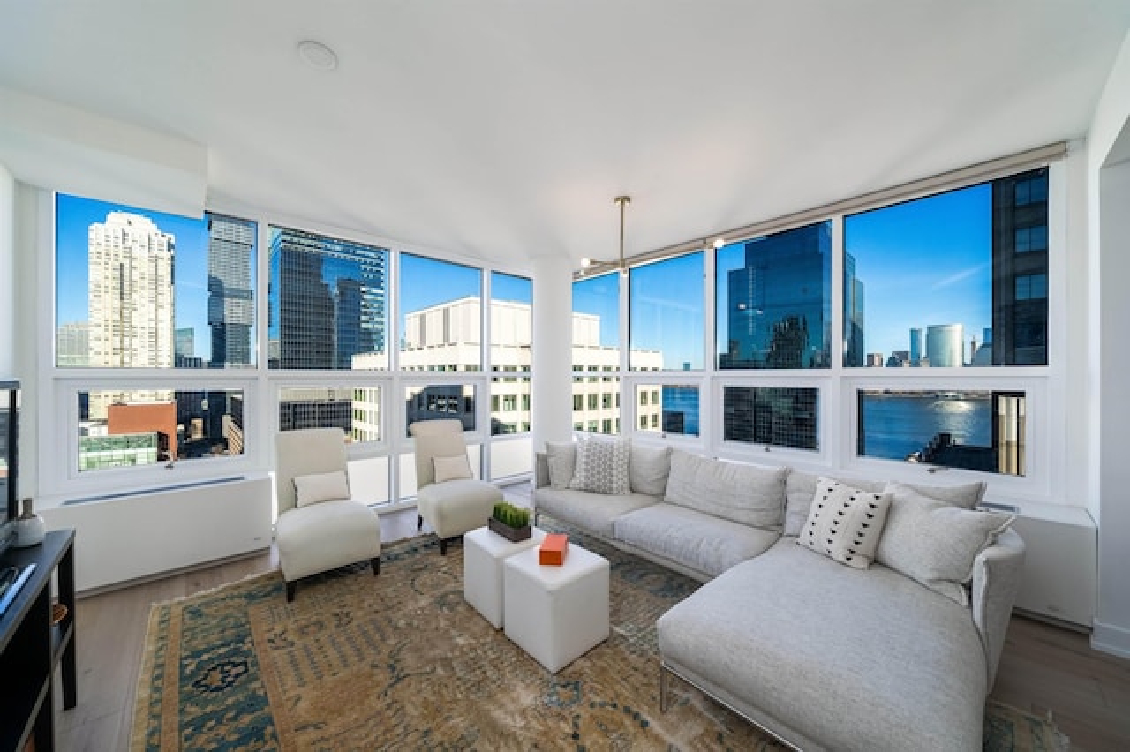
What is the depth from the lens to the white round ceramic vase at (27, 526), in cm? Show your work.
Opposite edges: (30, 497), (28, 547)
Actual size parallel to the image plane ≈ 21.2 cm
Apparent size = √((30 − 28)² + (547 − 497)²) = 50 px
Focal length ≈ 420 px
Depth = focal length × actual size ÷ apparent size = 420 × 21.2 ÷ 50 = 178.1 cm
